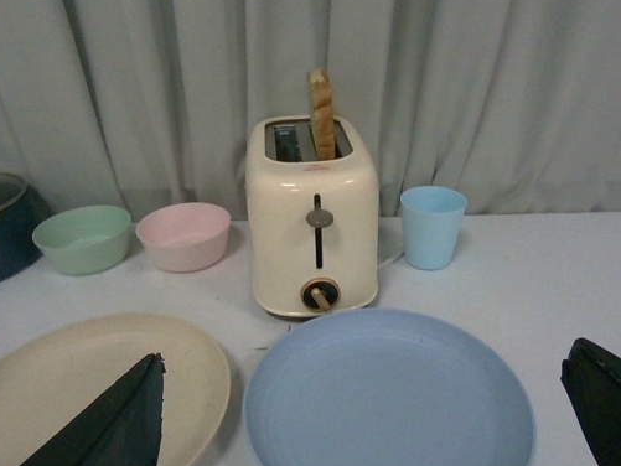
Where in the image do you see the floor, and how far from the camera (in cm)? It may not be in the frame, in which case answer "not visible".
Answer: not visible
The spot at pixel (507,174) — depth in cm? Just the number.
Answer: 66.1
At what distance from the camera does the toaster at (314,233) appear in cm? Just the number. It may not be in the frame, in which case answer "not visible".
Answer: 46.6
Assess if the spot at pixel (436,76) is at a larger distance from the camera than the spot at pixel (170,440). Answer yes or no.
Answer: Yes.
